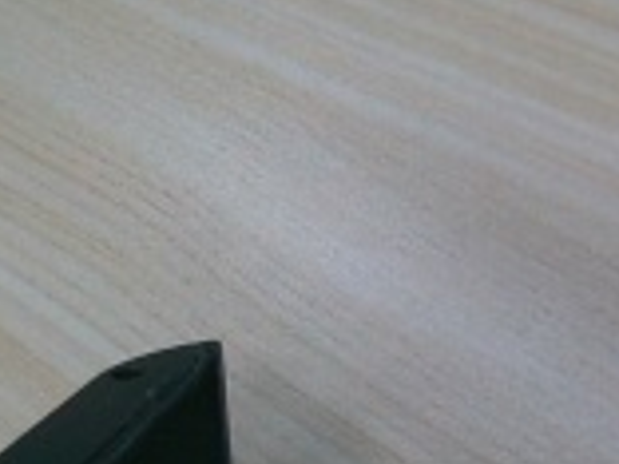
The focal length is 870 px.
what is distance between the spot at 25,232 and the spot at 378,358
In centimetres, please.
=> 5.5
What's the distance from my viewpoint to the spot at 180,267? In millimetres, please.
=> 126
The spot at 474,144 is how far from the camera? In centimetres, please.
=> 12.8
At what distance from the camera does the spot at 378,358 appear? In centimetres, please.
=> 11.2
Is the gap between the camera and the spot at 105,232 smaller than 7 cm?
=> Nope.
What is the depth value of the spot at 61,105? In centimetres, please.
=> 14.7
